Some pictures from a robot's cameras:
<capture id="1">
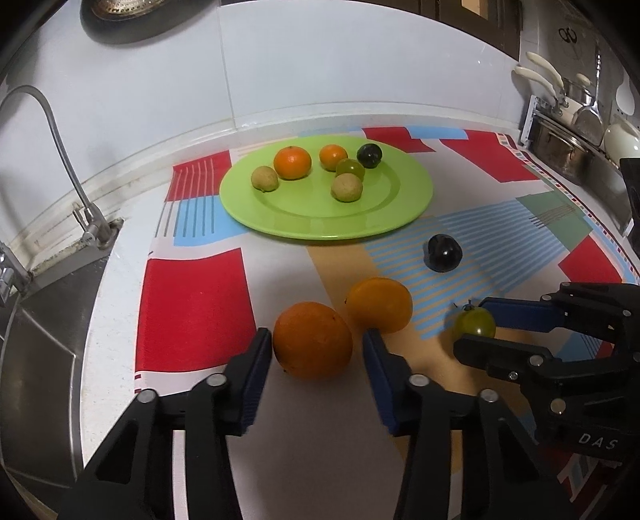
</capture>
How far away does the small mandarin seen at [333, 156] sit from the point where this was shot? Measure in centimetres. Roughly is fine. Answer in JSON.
{"result_cm": 24}
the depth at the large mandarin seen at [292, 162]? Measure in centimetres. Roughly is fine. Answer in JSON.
{"result_cm": 23}
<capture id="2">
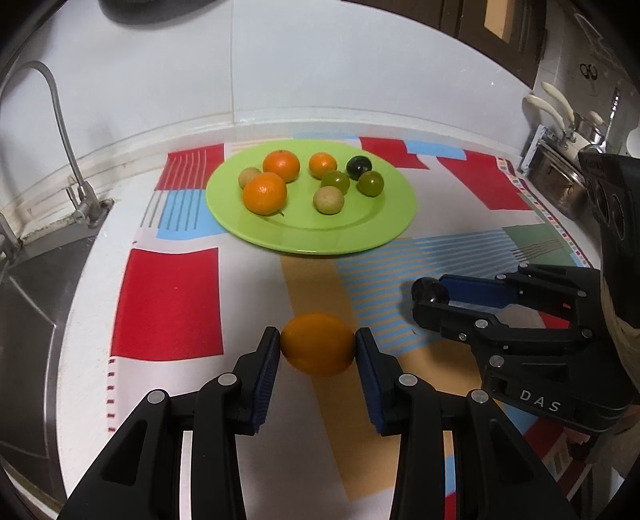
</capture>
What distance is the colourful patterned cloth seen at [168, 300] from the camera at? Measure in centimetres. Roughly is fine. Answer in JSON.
{"result_cm": 15}
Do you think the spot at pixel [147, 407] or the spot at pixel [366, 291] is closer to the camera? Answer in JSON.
{"result": "spot at pixel [147, 407]"}
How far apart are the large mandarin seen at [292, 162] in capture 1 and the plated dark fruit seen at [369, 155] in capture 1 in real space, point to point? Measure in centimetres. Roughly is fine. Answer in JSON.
{"result_cm": 9}
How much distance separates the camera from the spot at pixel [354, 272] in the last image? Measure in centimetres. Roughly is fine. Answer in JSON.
{"result_cm": 19}
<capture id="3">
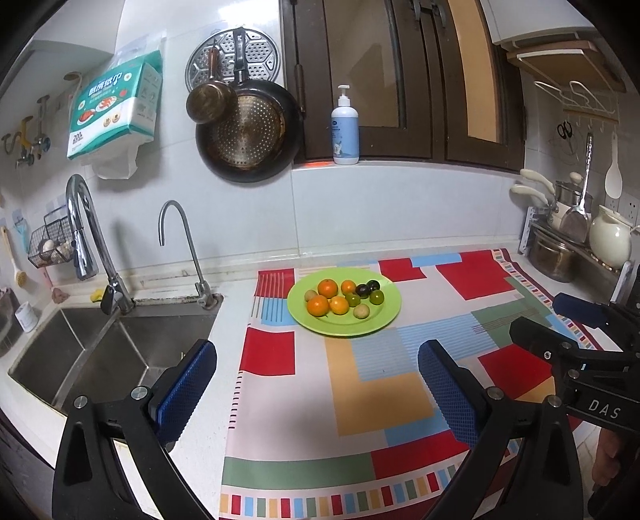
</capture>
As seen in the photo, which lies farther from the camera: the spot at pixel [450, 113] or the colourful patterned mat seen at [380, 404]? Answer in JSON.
{"result": "spot at pixel [450, 113]"}
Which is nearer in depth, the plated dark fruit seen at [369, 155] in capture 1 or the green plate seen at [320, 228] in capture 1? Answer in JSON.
{"result": "green plate"}
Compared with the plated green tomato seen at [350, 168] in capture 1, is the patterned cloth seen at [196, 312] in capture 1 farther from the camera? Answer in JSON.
{"result": false}
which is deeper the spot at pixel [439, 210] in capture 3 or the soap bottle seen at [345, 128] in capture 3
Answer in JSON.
{"result": "spot at pixel [439, 210] in capture 3"}
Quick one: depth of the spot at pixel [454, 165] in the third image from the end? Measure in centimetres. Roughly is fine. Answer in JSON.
{"result_cm": 29}
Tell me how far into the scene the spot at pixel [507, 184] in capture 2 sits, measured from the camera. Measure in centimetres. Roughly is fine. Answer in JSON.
{"result_cm": 37}
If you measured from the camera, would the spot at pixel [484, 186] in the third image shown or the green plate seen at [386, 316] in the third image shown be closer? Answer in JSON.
{"result": "green plate seen at [386, 316] in the third image shown"}
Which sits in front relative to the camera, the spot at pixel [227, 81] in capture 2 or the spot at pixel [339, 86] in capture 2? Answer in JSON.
{"result": "spot at pixel [227, 81] in capture 2"}
